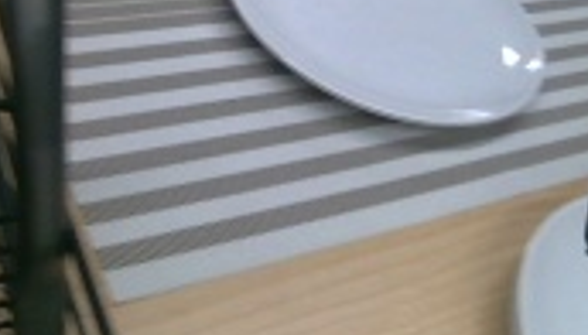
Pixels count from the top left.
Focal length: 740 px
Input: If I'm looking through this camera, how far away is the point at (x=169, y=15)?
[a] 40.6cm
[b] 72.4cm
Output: a
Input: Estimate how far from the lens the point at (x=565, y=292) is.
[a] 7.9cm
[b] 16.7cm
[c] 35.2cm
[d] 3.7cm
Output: c
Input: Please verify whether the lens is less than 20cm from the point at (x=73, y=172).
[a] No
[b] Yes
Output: a
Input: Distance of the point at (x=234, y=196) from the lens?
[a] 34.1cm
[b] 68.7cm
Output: a
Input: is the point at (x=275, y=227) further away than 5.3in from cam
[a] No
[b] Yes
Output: b
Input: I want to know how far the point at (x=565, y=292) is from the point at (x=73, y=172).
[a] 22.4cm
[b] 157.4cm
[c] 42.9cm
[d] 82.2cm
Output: a
